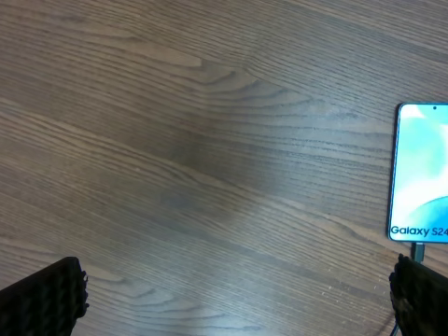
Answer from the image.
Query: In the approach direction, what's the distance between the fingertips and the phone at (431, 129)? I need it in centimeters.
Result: 24.6 cm from the fingertips.
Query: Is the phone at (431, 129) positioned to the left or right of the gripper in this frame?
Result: Right.
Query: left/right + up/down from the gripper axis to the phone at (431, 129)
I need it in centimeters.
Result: Go 22.1 cm to the right and 3.4 cm down.
